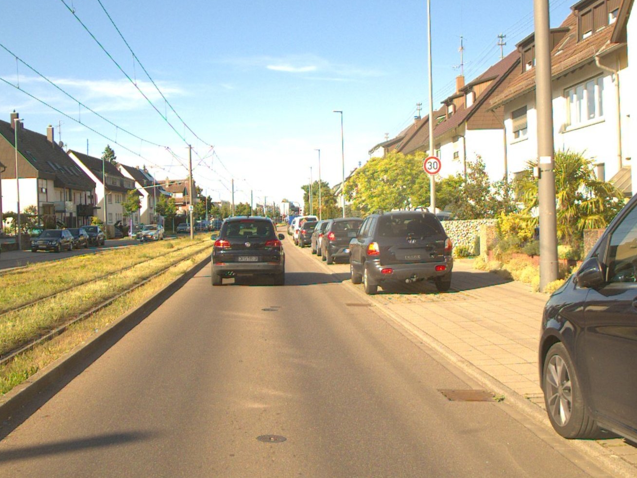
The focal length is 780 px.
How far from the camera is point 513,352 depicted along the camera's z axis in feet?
31.4

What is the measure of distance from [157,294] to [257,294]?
7.92 ft

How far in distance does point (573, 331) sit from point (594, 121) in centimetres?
2444

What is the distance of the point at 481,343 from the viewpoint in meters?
10.2

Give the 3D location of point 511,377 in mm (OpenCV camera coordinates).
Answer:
(1948, 1332, 8112)

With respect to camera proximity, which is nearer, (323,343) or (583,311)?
(583,311)

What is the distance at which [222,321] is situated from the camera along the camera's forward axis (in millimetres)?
12582

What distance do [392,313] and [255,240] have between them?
5.78 meters

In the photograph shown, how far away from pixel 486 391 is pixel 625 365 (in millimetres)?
2774

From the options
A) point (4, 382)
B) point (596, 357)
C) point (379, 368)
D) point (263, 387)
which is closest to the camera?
point (596, 357)

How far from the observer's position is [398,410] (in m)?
6.79

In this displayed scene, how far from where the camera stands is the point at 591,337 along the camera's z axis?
553 centimetres

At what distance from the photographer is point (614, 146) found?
26.7 metres

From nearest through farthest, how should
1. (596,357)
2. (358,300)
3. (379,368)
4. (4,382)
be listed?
(596,357) → (4,382) → (379,368) → (358,300)

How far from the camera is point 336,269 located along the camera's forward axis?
2527 centimetres

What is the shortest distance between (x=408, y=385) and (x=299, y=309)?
21.3 feet

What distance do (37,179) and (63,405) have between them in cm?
7596

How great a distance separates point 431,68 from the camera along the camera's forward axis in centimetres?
2606

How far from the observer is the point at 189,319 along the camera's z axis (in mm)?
12850

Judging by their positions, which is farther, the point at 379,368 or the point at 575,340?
the point at 379,368

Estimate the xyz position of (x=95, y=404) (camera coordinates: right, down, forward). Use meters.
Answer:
(-1.96, 1.39, 6.83)

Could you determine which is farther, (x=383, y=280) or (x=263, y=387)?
(x=383, y=280)

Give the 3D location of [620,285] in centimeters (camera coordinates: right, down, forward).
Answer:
(194, 28, 519)
